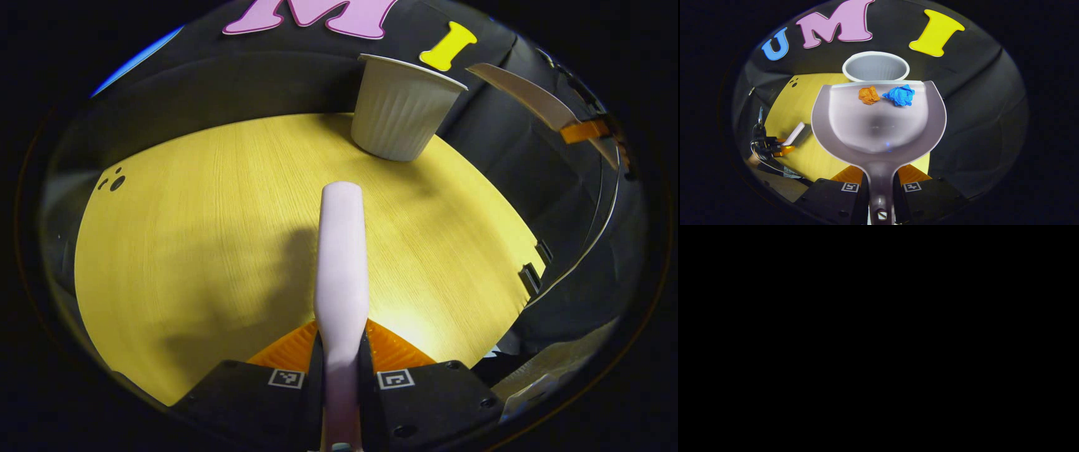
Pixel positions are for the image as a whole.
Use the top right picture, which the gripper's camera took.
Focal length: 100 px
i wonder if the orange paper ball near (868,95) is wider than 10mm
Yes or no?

yes

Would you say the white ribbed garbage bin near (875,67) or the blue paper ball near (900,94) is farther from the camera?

the white ribbed garbage bin

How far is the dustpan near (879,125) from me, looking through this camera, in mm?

166mm

